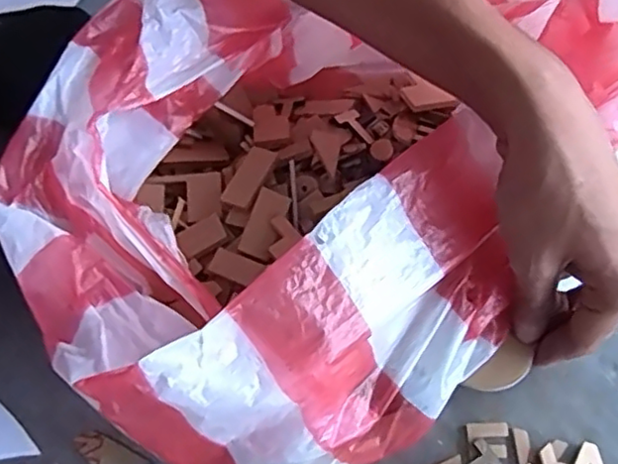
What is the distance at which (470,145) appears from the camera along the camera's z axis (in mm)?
307

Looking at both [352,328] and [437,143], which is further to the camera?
[437,143]

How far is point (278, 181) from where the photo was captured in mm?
375

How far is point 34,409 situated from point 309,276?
0.194 m

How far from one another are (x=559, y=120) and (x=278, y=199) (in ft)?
0.535

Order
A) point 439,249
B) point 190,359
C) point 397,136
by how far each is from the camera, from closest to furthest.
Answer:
point 190,359
point 439,249
point 397,136

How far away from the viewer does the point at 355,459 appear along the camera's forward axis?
30.7cm

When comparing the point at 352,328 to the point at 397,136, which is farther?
the point at 397,136

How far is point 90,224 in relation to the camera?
33.2 centimetres

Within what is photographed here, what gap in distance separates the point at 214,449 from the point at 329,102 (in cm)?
22.7

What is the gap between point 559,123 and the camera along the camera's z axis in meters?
0.253

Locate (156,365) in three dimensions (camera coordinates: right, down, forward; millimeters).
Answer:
(-61, 54, 257)

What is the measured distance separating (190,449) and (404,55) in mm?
213

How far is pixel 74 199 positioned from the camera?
0.331 m

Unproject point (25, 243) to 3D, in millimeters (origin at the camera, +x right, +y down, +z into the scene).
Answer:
(-137, 6, 320)

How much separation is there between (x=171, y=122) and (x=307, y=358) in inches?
6.39

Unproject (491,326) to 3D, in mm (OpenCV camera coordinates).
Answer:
(93, 48, 314)

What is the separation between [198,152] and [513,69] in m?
0.207

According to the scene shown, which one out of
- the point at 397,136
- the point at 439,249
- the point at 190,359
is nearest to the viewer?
the point at 190,359

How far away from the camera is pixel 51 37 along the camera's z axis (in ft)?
1.538

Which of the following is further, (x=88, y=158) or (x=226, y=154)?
(x=226, y=154)

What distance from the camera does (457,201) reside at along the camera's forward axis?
0.307 m

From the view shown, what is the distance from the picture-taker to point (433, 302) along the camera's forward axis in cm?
30.8
